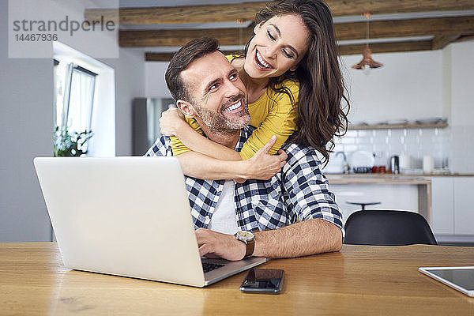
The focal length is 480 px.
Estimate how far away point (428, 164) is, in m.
7.066
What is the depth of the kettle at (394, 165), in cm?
731.4
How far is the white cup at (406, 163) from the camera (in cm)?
731.2
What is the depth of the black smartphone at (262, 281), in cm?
105.6
